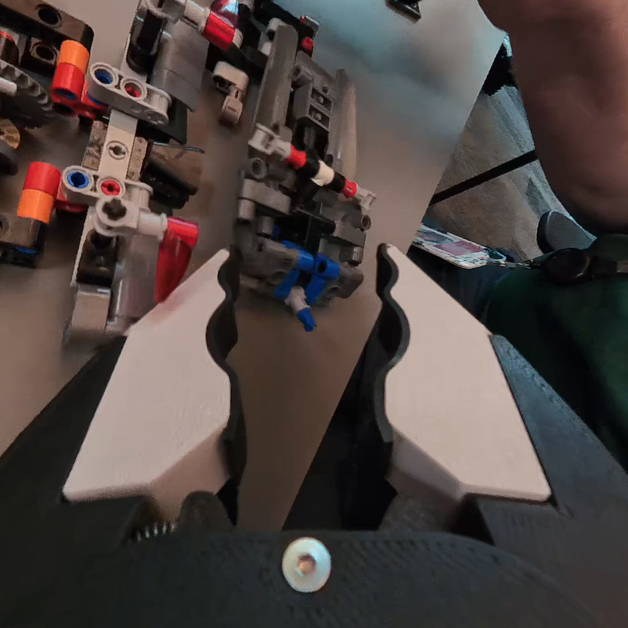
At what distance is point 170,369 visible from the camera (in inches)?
3.28

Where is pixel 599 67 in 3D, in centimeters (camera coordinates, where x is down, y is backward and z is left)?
(-14.5, -22.4, -16.6)

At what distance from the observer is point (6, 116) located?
113 mm

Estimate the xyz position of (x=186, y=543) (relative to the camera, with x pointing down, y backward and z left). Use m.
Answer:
(0.029, -0.053, 0.017)

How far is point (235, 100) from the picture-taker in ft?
0.530

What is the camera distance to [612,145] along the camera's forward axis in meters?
0.270

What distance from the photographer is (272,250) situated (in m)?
0.146

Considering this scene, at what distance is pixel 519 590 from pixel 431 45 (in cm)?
33.9

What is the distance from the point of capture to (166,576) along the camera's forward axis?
0.050 m

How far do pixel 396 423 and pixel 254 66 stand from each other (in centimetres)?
16.2

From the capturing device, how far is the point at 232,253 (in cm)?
12.5

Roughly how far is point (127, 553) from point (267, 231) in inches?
4.57

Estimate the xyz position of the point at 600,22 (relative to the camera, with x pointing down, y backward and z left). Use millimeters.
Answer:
(-153, -199, -149)

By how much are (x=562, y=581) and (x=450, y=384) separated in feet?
0.111

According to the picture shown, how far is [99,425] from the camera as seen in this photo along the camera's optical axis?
0.236 ft

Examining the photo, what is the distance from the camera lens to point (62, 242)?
12.5 cm

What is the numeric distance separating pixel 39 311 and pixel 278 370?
0.287 feet
